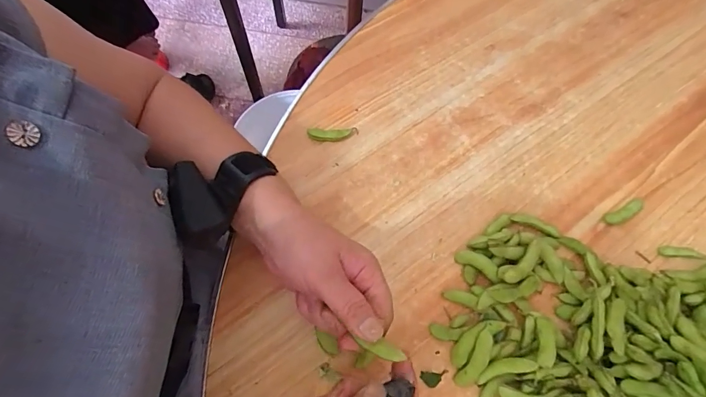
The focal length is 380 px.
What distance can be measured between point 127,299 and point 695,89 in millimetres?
618

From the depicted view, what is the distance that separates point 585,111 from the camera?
1.410 ft

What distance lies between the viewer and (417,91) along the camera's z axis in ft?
1.41

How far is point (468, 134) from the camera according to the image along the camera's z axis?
41.3cm

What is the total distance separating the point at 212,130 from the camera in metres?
0.33

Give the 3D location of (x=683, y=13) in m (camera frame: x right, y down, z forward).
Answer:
(0.433, -0.242, 0.491)

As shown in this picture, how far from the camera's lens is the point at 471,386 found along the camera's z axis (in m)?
0.33

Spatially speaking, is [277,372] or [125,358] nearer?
[125,358]

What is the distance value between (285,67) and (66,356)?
1369 millimetres

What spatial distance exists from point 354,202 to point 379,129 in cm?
9.0

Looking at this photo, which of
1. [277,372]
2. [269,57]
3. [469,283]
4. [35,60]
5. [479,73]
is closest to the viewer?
[35,60]

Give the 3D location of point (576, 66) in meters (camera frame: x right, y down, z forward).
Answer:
(0.269, -0.159, 0.452)

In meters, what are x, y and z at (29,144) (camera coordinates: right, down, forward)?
(-0.162, -0.027, 0.188)

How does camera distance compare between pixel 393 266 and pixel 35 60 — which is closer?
pixel 35 60

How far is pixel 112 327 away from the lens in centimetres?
20.1

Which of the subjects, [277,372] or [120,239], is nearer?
[120,239]

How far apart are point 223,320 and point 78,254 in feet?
0.55

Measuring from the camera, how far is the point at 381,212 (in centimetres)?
37.7

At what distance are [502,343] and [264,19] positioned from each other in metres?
1.51

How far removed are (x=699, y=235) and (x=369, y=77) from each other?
0.38m

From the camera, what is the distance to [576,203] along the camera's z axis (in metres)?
0.39

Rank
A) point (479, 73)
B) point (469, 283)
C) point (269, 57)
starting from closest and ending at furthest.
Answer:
point (469, 283)
point (479, 73)
point (269, 57)

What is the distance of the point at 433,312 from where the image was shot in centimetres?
34.5
